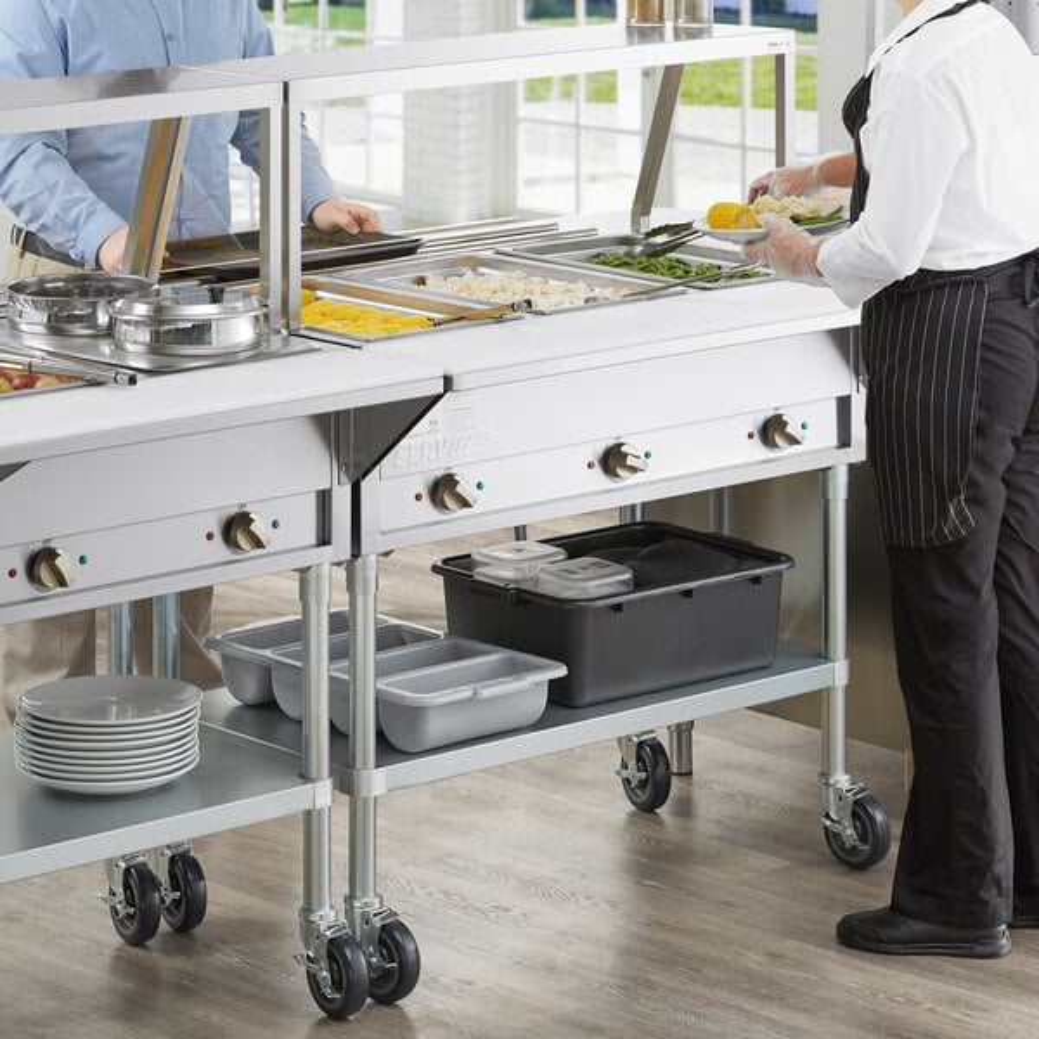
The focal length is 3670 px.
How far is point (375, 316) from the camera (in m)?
5.512
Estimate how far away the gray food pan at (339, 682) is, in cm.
561.7
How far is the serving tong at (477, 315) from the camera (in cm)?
551.8
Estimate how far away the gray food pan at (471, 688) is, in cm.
552.4
